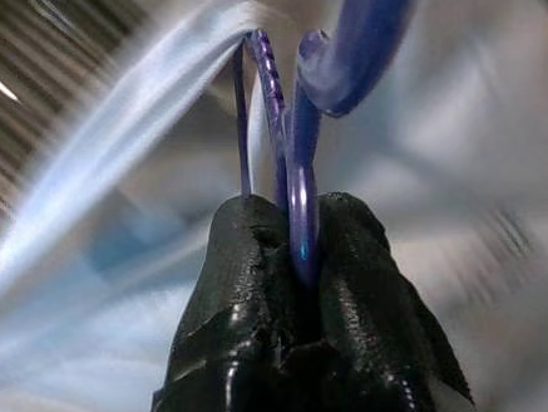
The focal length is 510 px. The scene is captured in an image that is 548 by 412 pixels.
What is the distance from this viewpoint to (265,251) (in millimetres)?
71

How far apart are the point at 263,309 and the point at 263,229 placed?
0.015 m

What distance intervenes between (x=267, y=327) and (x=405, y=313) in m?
0.016

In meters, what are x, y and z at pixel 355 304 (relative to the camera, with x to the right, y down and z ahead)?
(0.010, 0.012, 0.064)

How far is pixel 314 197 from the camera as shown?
2.88 inches

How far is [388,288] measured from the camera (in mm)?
64

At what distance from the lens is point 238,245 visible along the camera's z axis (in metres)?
0.071

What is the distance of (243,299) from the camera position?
0.063 metres

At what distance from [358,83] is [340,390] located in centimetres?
3.5

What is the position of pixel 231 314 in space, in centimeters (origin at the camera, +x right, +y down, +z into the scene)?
(-0.5, 1.3, 6.2)

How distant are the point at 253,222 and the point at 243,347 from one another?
0.88 inches

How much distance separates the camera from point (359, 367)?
60mm

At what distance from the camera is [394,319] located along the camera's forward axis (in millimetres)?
60

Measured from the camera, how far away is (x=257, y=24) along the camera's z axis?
0.126m

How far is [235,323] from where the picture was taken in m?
0.061

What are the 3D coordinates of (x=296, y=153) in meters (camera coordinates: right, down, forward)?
(0.003, -0.008, 0.073)
